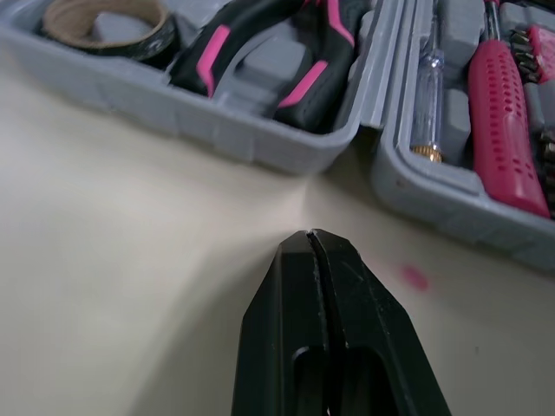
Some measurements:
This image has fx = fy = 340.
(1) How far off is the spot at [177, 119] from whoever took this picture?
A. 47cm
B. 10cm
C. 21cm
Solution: B.
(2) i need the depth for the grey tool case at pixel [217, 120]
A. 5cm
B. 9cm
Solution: B.
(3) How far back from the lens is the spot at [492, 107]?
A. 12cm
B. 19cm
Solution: A.
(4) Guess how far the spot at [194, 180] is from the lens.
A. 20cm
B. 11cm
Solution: B.
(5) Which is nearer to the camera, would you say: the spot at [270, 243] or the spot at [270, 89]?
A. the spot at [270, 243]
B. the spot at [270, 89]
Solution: A.
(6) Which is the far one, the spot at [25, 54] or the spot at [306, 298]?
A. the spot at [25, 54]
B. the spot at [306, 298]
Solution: A.
